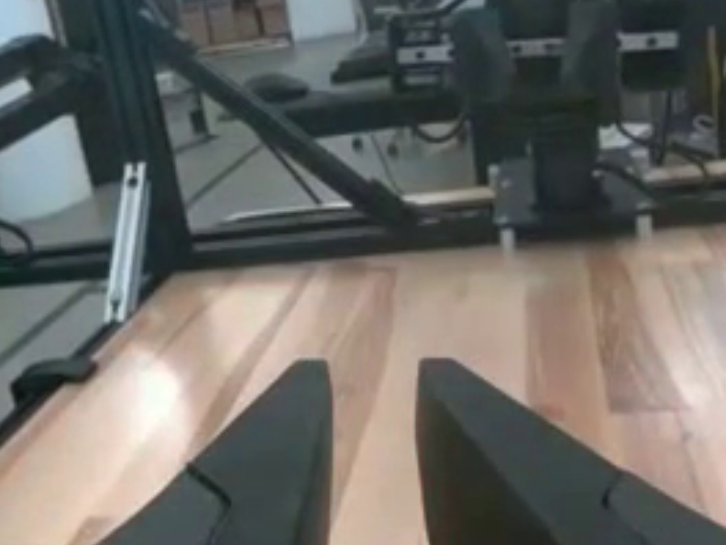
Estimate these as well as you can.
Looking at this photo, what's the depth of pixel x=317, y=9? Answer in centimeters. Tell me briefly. Close to 479.5 centimeters.
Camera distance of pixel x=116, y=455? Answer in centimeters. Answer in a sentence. It's about 51.7 centimeters away.
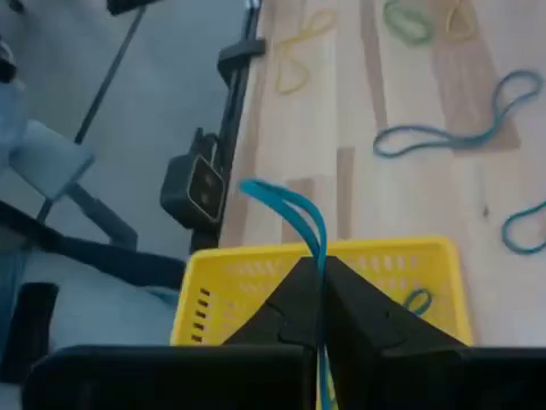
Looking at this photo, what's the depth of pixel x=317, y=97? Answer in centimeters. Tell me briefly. Close to 35.3 centimeters.
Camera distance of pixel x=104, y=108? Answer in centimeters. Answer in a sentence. It's about 208.9 centimeters away.
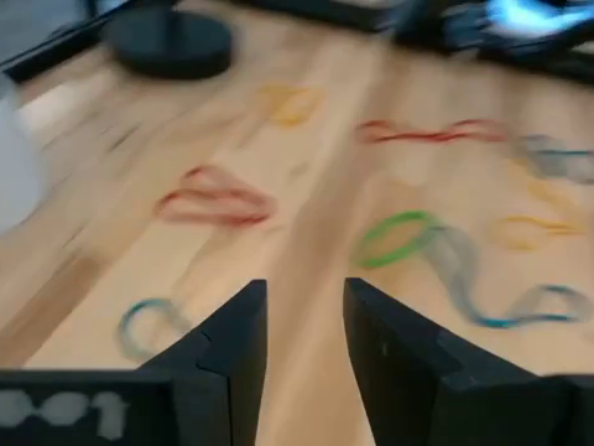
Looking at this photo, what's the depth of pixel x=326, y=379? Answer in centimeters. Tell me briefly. Close to 22.0 centimeters.
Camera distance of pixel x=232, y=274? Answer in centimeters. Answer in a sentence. It's about 26.1 centimeters away.
